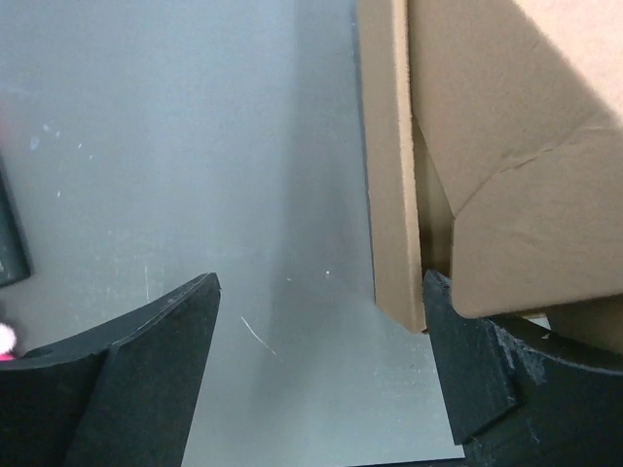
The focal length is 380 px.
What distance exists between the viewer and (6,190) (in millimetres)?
200

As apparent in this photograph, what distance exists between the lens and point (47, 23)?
0.704 feet

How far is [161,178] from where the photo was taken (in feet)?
0.686

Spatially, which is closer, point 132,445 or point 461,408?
point 132,445

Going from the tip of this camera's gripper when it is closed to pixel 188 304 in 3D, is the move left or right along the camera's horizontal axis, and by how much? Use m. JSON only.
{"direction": "left", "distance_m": 0.041}

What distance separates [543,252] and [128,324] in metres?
0.099

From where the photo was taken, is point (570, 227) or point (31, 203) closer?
point (570, 227)

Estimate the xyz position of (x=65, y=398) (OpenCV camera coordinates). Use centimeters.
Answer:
(-4.1, 2.7, 6.2)

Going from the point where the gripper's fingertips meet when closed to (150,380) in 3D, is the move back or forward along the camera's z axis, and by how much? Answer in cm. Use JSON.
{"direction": "back", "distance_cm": 5.7}

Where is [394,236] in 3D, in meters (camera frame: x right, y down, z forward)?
(0.034, 0.001, 0.167)

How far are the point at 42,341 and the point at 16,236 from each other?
0.056 m

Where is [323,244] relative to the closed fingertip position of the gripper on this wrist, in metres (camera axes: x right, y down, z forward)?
(0.003, -0.013, 0.064)

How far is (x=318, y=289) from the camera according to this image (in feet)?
0.687

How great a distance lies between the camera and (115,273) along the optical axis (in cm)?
20.0

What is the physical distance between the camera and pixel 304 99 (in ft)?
0.733

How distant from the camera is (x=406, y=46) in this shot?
144 mm

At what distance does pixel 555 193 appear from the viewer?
3.11 inches

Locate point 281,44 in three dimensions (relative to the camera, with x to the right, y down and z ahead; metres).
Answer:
(-0.021, -0.114, 0.227)

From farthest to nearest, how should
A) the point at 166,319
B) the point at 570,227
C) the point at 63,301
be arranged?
the point at 63,301
the point at 166,319
the point at 570,227

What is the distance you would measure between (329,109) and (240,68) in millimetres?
57

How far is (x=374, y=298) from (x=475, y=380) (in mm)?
114

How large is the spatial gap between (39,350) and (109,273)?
0.132 m

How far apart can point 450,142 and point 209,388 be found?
166 millimetres

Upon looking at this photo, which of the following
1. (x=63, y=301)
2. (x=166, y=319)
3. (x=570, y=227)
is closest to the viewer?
(x=570, y=227)

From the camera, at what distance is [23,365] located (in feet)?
0.196

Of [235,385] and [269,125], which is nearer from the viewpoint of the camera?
[235,385]

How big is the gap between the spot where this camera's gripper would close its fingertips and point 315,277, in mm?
61
